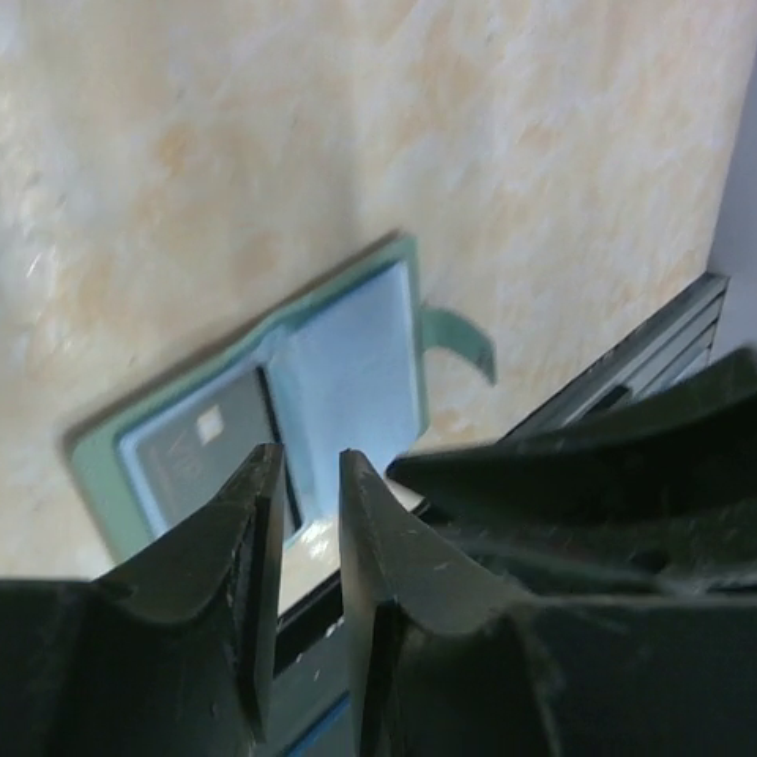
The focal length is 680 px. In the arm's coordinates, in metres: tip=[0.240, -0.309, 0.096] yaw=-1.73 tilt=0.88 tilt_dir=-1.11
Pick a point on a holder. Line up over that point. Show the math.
Holder: pixel (343, 380)
Where the gripper would land: (110, 364)
Error right in the image ~ 0.093 m
Error up in the image ~ -0.031 m
Image right, in the arm's axes = (cos(yaw), sin(yaw)) = (cos(-1.73), sin(-1.73)) = (-0.159, -0.987)
Image up, in the arm's axes = (-sin(yaw), cos(yaw)) = (0.987, -0.159)
Move = error right * image right + error up * image up = 0.093 * (-0.159, -0.987) + (-0.031) * (0.987, -0.159) = (-0.045, -0.087) m
New position = tip + move = (0.240, -0.309) + (-0.045, -0.087) = (0.195, -0.396) m
Length of the move = sqrt((-0.045)**2 + (-0.087)**2) = 0.098 m
Already lined up (within 0.02 m)? 0.098 >= 0.02, so no
